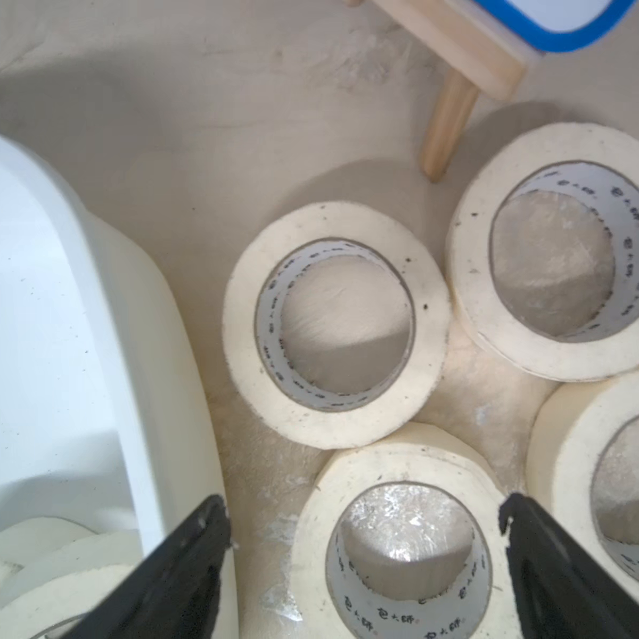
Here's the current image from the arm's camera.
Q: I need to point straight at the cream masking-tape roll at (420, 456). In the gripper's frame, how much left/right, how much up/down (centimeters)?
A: Right by 2.3 cm and down by 4.7 cm.
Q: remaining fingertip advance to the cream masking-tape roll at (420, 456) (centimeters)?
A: 6.7 cm.
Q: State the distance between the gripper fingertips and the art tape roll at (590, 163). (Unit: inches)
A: 6.9 in.
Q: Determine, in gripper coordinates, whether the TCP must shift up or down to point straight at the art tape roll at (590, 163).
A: Up.
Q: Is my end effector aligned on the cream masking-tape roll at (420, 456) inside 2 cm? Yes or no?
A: No.
